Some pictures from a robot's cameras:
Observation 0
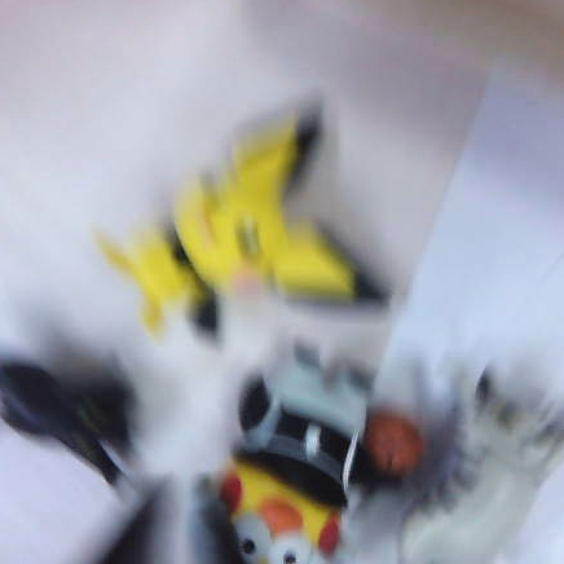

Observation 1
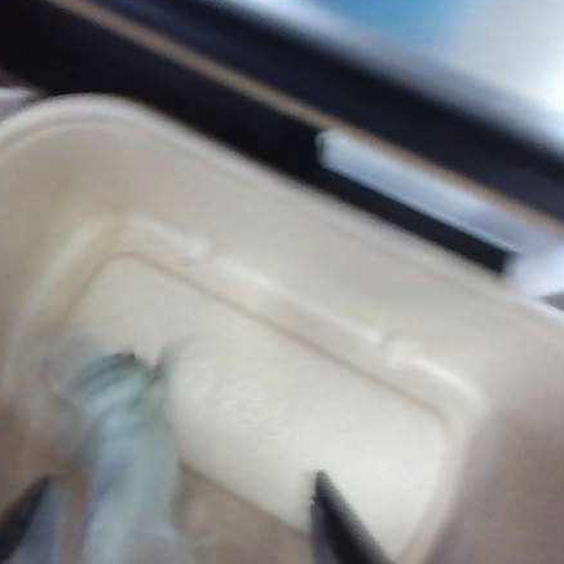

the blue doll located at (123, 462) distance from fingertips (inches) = 3.7
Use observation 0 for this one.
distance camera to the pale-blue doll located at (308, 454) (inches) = 5.6
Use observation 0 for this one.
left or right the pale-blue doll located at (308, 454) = right
